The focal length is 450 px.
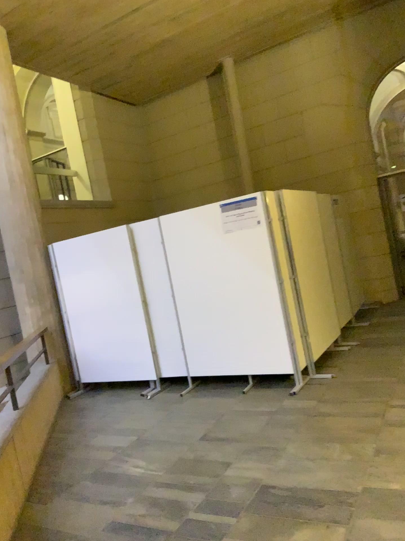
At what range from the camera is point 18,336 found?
4222mm

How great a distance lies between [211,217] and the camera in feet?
15.2

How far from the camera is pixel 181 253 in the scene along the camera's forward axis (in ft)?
15.9

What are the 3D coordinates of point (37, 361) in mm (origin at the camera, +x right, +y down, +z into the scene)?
(-1634, 906, 4502)

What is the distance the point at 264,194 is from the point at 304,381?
1888 mm

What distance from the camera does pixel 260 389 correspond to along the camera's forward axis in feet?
14.8

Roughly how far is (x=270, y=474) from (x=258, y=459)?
0.76 ft

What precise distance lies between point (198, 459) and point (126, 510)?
0.66m

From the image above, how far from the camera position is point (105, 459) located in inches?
140

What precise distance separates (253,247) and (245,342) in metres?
0.98

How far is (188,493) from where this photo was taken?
284 centimetres

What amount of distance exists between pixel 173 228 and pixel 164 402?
5.96ft

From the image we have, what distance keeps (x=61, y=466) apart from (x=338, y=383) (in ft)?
8.32

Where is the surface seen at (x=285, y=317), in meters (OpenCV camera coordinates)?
(0.81, 0.46, 4.42)

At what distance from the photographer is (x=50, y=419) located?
448 cm

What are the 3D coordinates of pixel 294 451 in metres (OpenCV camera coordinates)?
(0.63, 1.24, 3.13)

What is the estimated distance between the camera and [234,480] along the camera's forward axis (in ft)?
9.42

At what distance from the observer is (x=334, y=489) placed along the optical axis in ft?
8.46
